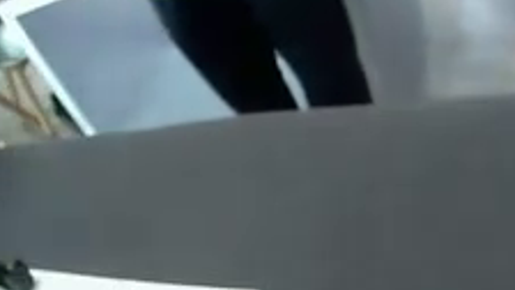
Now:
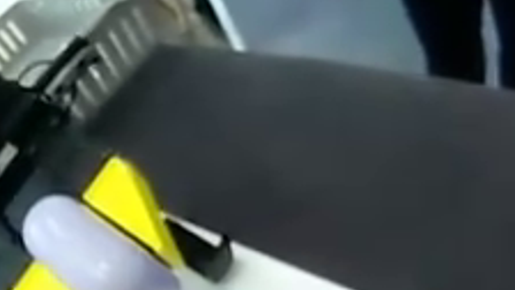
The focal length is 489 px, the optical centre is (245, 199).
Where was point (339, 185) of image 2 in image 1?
[102, 216]
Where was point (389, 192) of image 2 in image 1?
[132, 211]
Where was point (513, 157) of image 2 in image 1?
[216, 164]
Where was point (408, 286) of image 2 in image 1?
[141, 267]
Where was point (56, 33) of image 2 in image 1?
out of view
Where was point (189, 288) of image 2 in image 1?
out of view
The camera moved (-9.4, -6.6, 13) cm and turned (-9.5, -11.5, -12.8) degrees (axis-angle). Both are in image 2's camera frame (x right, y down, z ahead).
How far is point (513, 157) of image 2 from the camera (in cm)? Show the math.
Same point in image 1: (216, 164)
Lens distortion: too large to triangulate
Depth by eye: about 26.8 cm
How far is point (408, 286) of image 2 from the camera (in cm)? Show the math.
Same point in image 1: (141, 267)
Lens distortion: too large to triangulate
Depth by eye: about 24.7 cm
